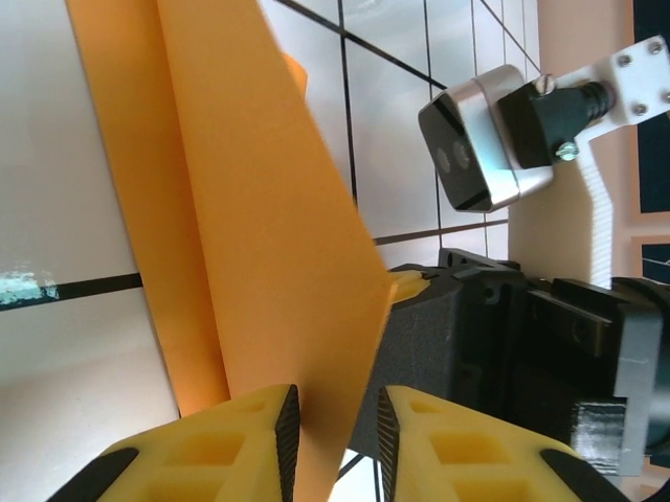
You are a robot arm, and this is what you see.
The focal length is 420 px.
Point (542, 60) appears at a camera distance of 59.8 centimeters.
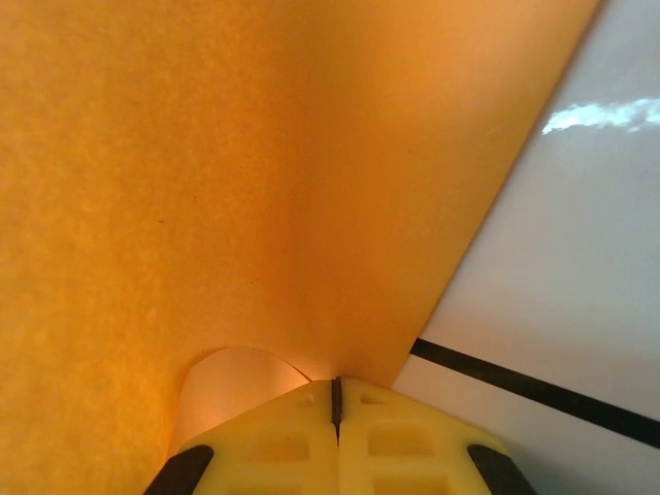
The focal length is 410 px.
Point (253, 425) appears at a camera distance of 7.0 centimeters.
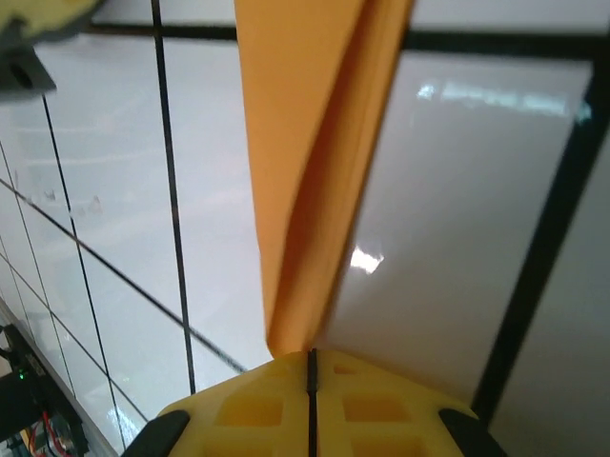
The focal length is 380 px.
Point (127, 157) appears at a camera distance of 13.3 centimeters.
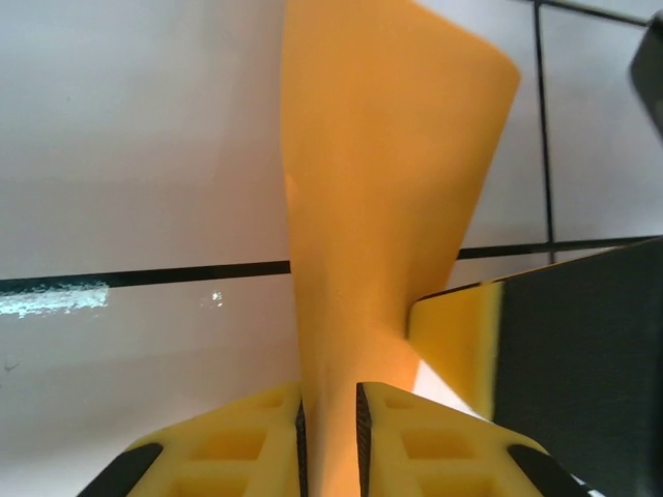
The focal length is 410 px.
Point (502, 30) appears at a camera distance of 15.6 centimeters.
